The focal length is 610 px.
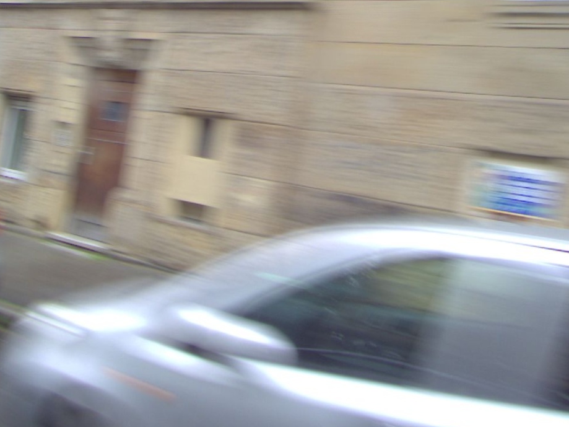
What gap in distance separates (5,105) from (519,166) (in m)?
7.68

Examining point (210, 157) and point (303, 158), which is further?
point (210, 157)

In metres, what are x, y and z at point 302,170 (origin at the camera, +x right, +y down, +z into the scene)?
(0.20, -0.48, 6.89)

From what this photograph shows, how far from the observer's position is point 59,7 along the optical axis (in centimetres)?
880

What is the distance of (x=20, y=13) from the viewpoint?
363 inches

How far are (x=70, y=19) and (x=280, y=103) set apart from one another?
3.85m

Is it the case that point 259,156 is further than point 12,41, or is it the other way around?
point 12,41

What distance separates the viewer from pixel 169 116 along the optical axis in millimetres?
7686

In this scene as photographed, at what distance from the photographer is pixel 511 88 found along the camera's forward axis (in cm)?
592

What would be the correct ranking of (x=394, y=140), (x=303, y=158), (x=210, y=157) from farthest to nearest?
(x=210, y=157) → (x=303, y=158) → (x=394, y=140)

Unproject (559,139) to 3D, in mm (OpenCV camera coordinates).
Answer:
(2511, -658, 5647)

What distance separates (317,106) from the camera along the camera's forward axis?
6834 millimetres

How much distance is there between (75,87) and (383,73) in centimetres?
469

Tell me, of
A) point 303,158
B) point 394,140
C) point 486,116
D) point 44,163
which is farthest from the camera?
point 44,163

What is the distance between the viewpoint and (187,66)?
7.58 metres

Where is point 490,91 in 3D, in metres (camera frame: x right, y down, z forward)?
(2.01, -1.15, 6.00)

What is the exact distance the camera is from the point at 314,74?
6.93 m

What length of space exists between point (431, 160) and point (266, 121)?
194 cm

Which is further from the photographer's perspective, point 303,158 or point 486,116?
point 303,158

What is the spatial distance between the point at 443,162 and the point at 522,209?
855 mm

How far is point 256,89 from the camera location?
7.11 metres

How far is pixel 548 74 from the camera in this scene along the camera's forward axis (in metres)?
5.76

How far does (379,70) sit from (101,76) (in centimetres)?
425
